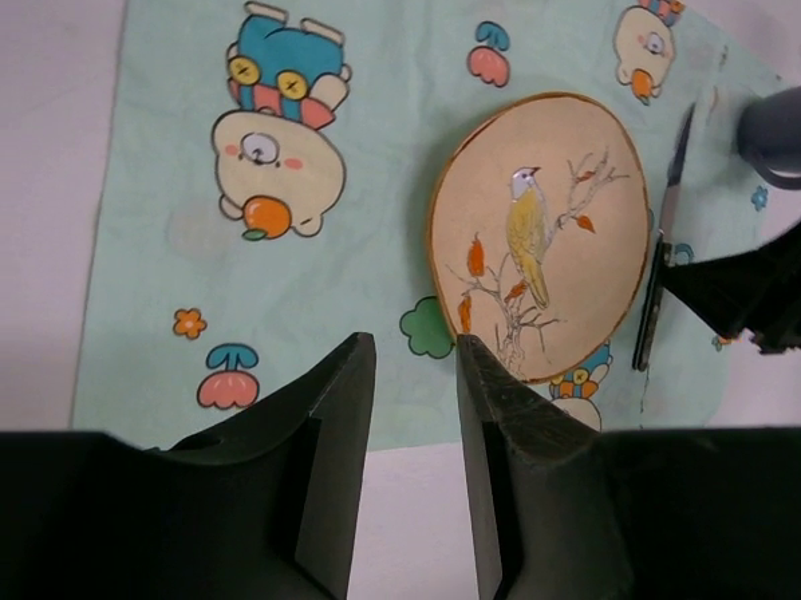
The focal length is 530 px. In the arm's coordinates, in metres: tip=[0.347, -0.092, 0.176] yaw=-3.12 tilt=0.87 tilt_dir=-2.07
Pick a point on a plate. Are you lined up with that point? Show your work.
Plate: pixel (537, 237)
Spot straight below the gripper: (271, 274)
Error right in the picture ≈ 0.183 m
Error up in the picture ≈ 0.013 m
Picture right, in the arm's axes = (cos(yaw), sin(yaw)) = (cos(-3.12), sin(-3.12)) = (-1.000, -0.022)
Picture up, in the arm's axes = (-sin(yaw), cos(yaw)) = (0.022, -1.000)
Move = error right * picture right + error up * picture up = 0.183 * (-1.000, -0.022) + 0.013 * (0.022, -1.000) = (-0.183, -0.017) m
New position = tip + move = (0.347, -0.092) + (-0.183, -0.017) = (0.164, -0.109) m
Distance to move = sqrt((-0.183)^2 + (-0.017)^2) = 0.184 m
Lined up (within 0.02 m)? 0.184 >= 0.02, so no
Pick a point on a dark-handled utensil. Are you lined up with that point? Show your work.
Dark-handled utensil: pixel (662, 257)
Spot straight below the gripper: (271, 274)
Error right in the picture ≈ 0.328 m
Error up in the picture ≈ -0.010 m, ignoring height (the point only appears above the landing spot because of the viewpoint)
Picture right, in the arm's axes = (cos(yaw), sin(yaw)) = (cos(-3.12), sin(-3.12)) = (-1.000, -0.022)
Picture up, in the arm's axes = (-sin(yaw), cos(yaw)) = (0.022, -1.000)
Move = error right * picture right + error up * picture up = 0.328 * (-1.000, -0.022) + (-0.010) * (0.022, -1.000) = (-0.328, 0.003) m
New position = tip + move = (0.347, -0.092) + (-0.328, 0.003) = (0.019, -0.089) m
Distance to move = sqrt((-0.328)^2 + 0.003^2) = 0.328 m
Lined up (within 0.02 m)? 0.328 >= 0.02, so no
